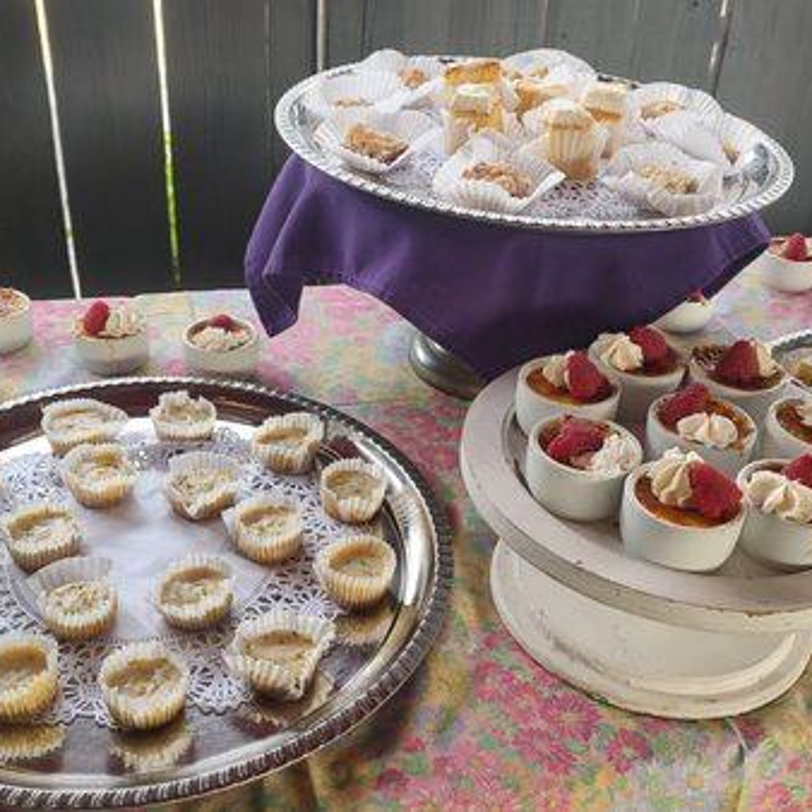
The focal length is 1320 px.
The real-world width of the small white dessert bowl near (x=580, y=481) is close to 6.6 centimetres.
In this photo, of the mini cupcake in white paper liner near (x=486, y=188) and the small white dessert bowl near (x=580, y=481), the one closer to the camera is the small white dessert bowl.
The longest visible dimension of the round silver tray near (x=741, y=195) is 37.1 centimetres.
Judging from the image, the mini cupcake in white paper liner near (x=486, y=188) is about 9.2 centimetres long.
